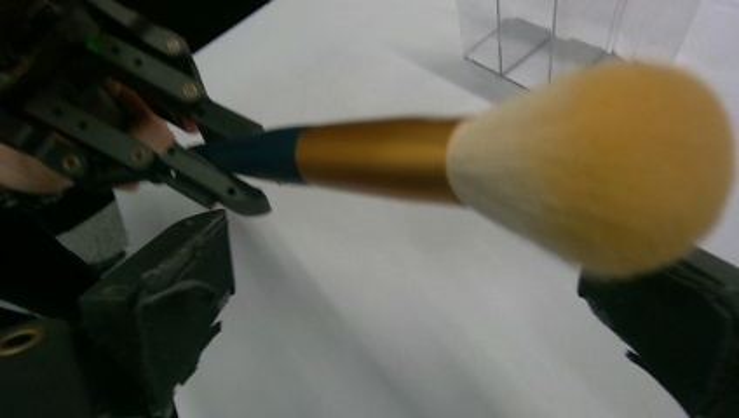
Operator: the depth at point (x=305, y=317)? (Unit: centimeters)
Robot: About 22.9cm.
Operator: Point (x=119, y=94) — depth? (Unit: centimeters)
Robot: About 18.4cm.
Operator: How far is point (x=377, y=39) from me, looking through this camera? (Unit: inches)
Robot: About 13.9in.
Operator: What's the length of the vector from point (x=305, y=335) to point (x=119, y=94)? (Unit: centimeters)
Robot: About 16.1cm.
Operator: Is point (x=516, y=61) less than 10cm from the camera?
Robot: No.
